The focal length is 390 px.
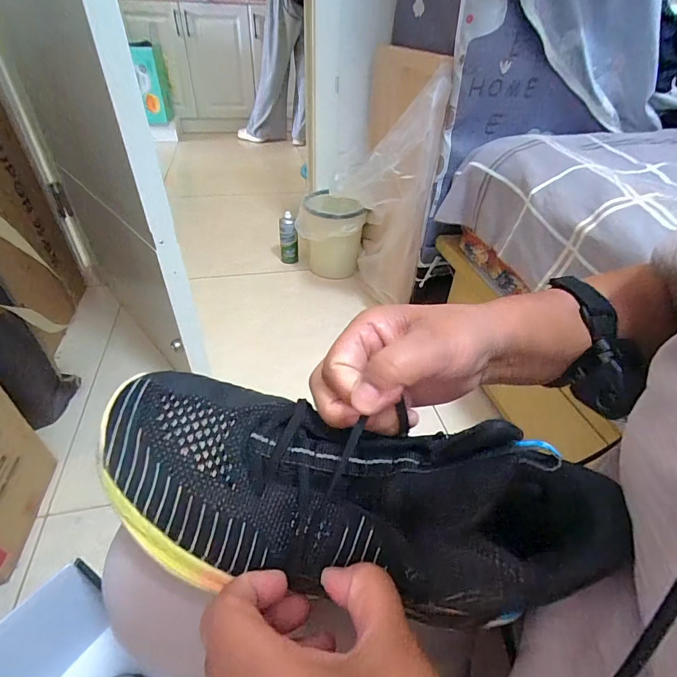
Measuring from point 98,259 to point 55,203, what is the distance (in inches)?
8.12

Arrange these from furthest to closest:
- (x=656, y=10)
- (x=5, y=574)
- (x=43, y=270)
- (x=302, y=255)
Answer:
(x=302, y=255), (x=43, y=270), (x=656, y=10), (x=5, y=574)

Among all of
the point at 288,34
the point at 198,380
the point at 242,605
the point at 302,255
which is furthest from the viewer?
the point at 288,34

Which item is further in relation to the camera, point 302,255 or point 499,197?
point 302,255

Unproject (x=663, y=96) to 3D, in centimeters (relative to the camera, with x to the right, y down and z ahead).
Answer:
(72.8, -54.3, 87.4)

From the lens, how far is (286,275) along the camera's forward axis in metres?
1.320

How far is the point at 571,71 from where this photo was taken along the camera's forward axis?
0.844 meters

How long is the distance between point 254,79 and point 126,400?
8.864ft

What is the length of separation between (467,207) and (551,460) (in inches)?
28.12

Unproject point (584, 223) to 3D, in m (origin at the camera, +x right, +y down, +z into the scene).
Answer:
(0.356, -0.167, 0.566)

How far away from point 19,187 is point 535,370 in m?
1.189

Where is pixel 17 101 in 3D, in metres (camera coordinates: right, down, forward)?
(-0.809, -0.596, 0.982)

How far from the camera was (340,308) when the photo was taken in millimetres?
1172

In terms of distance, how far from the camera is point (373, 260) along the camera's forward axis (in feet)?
3.858

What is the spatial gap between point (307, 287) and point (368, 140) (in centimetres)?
46.7

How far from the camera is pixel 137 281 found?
1099 mm

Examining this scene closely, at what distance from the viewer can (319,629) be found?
0.655 feet

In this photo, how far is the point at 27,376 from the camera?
0.772 metres

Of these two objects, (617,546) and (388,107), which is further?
(388,107)

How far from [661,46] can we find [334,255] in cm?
88.8

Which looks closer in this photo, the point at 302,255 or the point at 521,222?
the point at 521,222

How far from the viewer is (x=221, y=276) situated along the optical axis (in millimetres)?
1280

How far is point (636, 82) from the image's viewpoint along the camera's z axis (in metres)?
0.865
